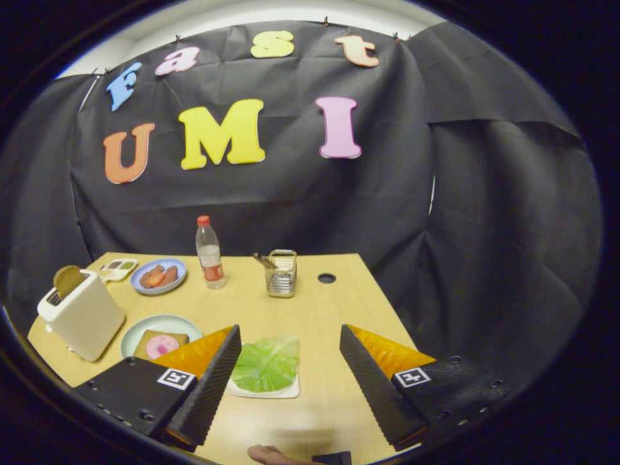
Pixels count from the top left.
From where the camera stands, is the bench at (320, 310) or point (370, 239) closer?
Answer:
the bench at (320, 310)
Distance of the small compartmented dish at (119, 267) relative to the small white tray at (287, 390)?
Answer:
~0.747 m
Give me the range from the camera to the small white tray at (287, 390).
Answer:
~0.241 m
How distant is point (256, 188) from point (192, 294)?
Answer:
~0.502 m
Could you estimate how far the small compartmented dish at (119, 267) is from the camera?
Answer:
~0.518 m
